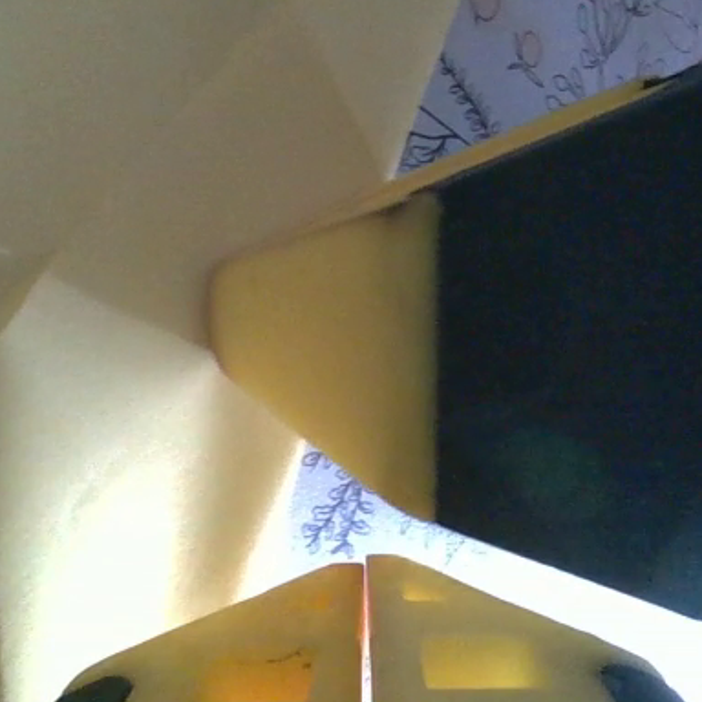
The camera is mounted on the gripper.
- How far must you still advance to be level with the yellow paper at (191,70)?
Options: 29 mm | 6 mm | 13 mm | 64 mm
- 29 mm
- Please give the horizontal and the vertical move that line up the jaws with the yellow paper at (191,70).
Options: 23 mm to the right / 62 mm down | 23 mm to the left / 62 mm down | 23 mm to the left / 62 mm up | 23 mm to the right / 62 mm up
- 23 mm to the left / 62 mm up
